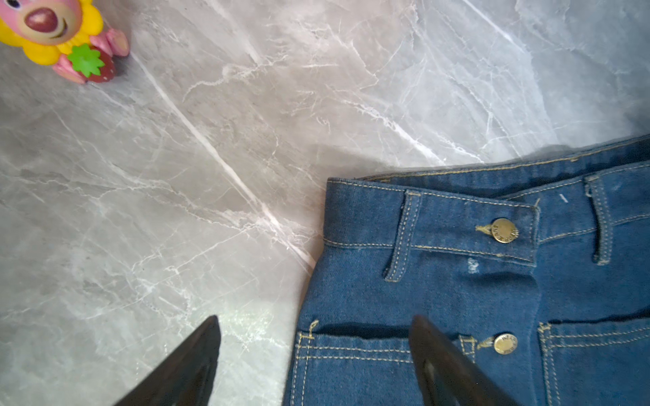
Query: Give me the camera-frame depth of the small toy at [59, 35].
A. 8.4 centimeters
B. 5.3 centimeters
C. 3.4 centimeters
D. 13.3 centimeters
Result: D
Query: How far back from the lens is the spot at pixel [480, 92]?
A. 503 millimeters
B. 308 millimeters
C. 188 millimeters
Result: C
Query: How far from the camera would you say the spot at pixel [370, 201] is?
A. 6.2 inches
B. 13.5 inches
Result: A
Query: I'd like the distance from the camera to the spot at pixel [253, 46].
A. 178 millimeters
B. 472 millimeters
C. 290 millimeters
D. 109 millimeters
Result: A
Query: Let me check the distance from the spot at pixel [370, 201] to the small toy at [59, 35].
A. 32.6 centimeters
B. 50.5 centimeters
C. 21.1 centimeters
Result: C
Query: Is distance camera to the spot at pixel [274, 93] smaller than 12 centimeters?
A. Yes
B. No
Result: B
